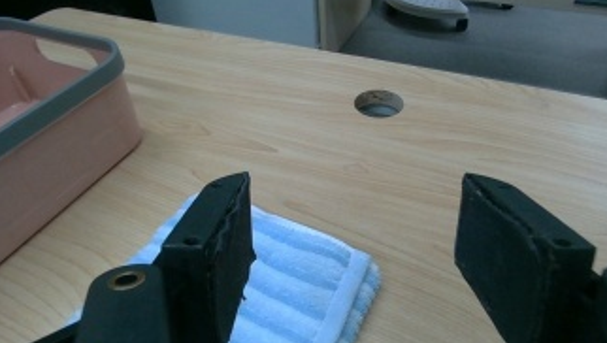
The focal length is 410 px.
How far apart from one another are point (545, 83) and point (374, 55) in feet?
2.093

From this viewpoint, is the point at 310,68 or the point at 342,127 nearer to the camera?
the point at 342,127

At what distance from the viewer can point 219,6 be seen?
1.569m

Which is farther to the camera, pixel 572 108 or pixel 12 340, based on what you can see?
pixel 572 108

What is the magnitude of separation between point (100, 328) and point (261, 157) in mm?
308

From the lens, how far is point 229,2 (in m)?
1.551

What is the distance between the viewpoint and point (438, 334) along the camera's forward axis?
235 millimetres

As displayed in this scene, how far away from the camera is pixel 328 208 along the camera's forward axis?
1.028 feet

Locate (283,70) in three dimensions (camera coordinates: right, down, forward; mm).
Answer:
(-22, -115, 469)

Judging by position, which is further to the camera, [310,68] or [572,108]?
[310,68]

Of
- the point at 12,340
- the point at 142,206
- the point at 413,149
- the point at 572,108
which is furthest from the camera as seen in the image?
the point at 572,108

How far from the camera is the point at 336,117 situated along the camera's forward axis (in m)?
0.396

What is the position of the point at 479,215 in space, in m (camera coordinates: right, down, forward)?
(0.038, 0.009, 0.086)

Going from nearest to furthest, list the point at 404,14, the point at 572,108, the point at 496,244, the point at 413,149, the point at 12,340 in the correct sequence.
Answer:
the point at 496,244, the point at 12,340, the point at 413,149, the point at 572,108, the point at 404,14

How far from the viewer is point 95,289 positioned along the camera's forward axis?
64mm

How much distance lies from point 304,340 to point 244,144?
20.0cm

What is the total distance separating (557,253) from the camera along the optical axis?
6.4 cm

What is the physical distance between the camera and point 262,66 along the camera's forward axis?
479mm

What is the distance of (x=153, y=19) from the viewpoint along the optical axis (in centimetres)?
154.5

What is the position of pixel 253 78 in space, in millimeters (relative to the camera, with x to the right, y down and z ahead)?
(-55, -104, 461)

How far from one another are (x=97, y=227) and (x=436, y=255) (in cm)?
25.1

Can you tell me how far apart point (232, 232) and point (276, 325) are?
171 mm

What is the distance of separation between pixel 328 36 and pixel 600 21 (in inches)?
47.73
